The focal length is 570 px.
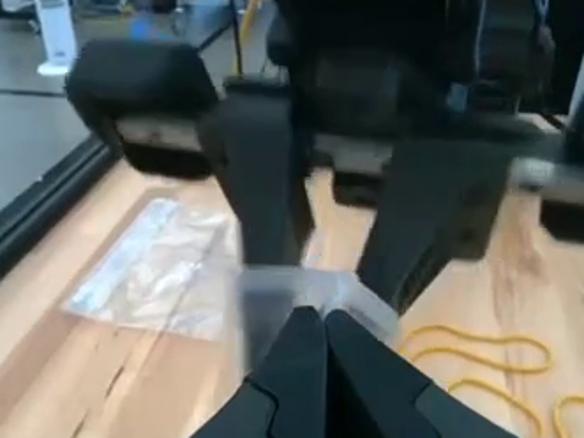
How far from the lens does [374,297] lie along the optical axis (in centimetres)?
14.6

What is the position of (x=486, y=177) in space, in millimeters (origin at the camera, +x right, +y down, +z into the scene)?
(49, -10, 148)

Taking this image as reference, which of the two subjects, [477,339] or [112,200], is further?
[112,200]

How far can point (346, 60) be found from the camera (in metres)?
0.17

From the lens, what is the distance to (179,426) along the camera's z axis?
12.23 inches

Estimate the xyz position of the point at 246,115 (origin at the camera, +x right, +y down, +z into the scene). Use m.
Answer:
(-0.014, -0.030, 0.167)

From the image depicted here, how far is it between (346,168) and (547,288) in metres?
0.30

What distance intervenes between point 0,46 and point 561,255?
3871 mm

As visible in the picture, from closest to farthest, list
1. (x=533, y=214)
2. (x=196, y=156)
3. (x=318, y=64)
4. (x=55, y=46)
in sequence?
(x=318, y=64)
(x=196, y=156)
(x=533, y=214)
(x=55, y=46)

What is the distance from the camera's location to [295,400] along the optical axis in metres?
0.07

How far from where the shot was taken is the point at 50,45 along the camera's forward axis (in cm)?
310.1

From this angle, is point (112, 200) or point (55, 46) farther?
point (55, 46)

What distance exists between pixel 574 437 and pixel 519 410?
1.16 inches

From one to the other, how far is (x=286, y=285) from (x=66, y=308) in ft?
0.97

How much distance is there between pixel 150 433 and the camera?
30.5 cm

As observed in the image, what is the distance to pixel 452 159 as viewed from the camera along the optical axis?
0.15 meters

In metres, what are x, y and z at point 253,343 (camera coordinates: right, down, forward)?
(-0.010, 0.032, 0.146)

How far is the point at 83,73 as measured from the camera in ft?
0.58

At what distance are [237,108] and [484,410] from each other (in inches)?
9.56

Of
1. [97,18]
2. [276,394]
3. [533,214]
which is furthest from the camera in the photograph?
[97,18]

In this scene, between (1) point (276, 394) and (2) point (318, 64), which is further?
(2) point (318, 64)

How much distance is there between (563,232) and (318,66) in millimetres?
92

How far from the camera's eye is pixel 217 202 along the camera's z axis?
51.9 cm
